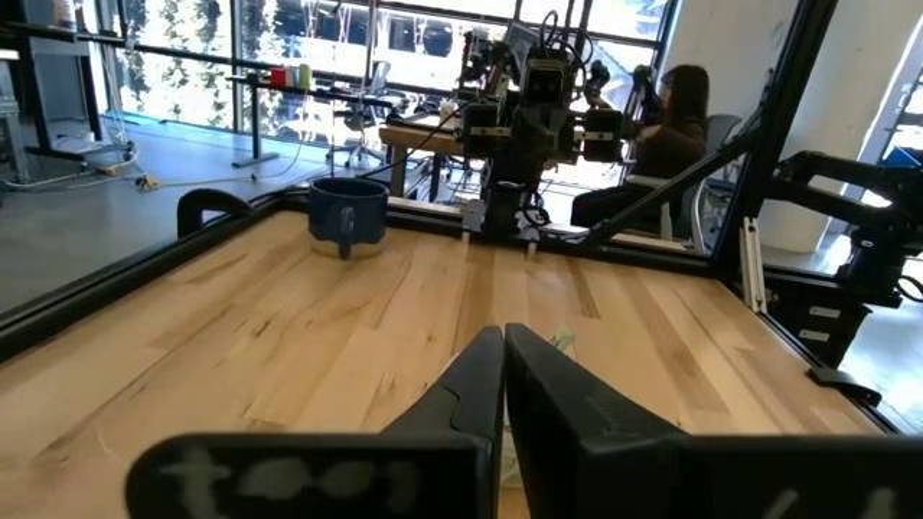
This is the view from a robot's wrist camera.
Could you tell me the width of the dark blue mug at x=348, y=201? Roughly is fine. roughly 10 centimetres
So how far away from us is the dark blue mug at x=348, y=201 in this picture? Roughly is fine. roughly 58 centimetres
